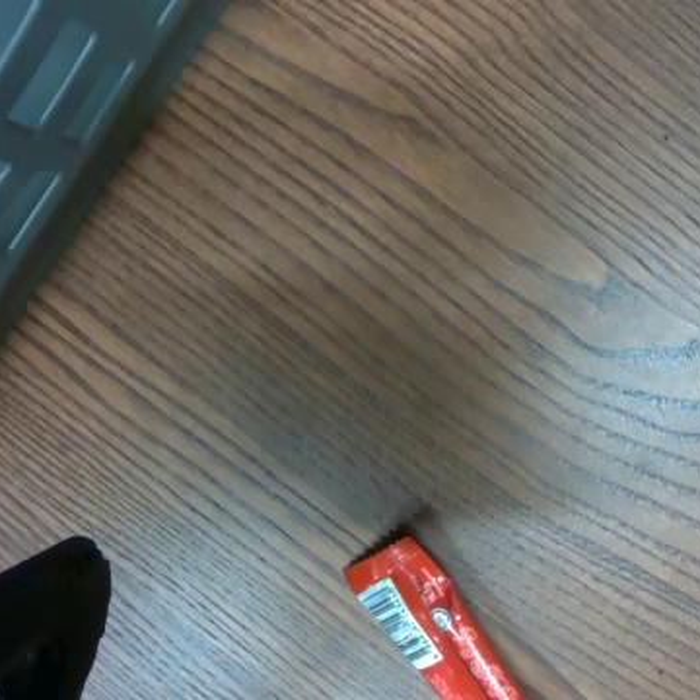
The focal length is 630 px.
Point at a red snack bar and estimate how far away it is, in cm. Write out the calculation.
Pixel: (399, 582)
Endpoints: (407, 655), (466, 607)
Apparent size = √((466 − 407)² + (655 − 607)²) = 76 px
Physical size ≈ 2.7 cm
Depth = focal length × physical size ÷ apparent size = 630 × 2.7 ÷ 76 = 22.4 cm
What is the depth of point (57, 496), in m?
0.228
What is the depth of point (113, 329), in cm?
22.2
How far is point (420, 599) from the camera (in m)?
0.214
